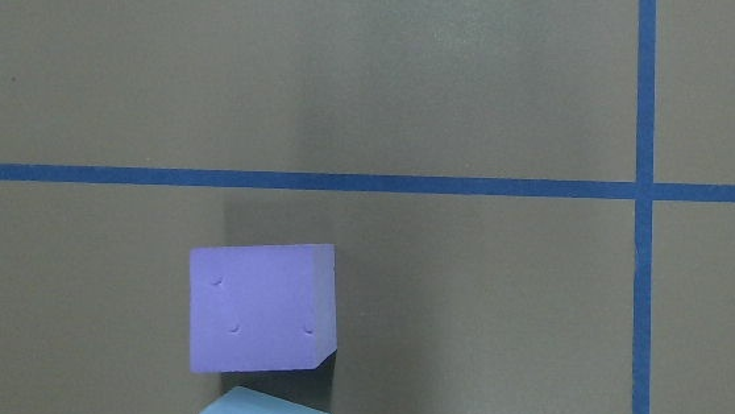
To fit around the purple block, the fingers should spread 7.5 centimeters.
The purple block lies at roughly 29.9 centimeters from the camera.
